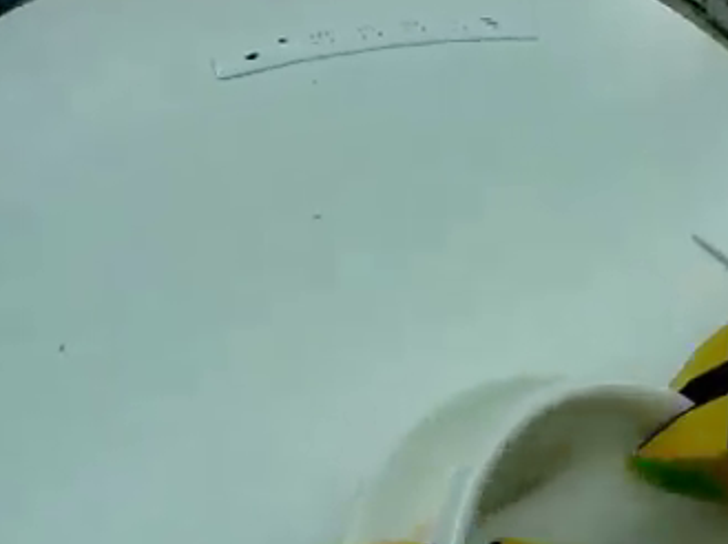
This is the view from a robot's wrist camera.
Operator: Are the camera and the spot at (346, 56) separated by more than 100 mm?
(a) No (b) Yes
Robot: (b)
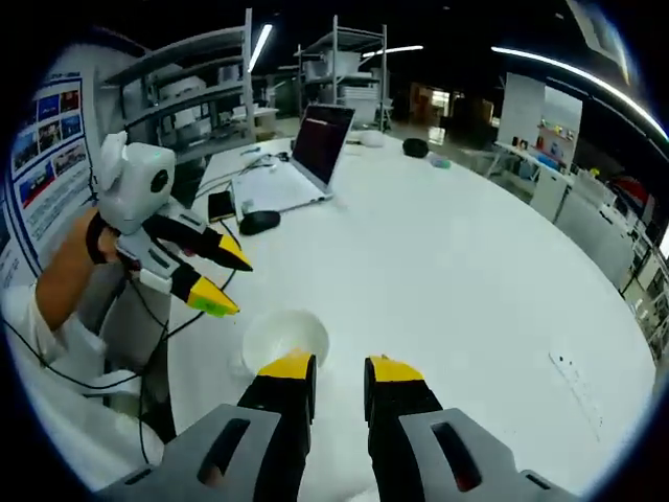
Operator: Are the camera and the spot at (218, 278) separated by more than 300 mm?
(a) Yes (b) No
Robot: (a)
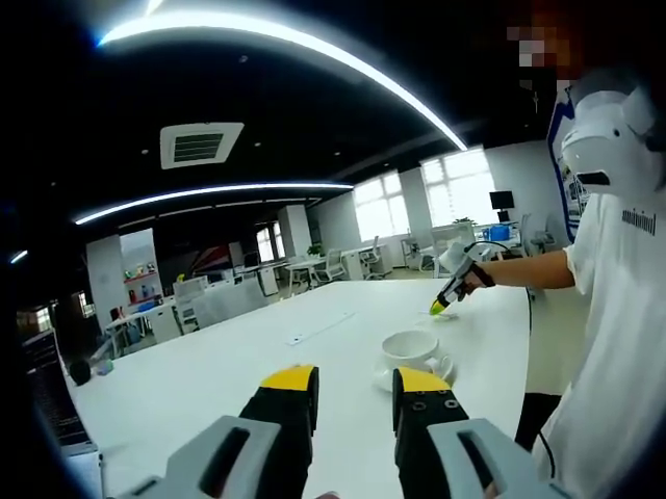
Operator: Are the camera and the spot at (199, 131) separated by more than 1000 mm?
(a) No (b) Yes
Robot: (b)
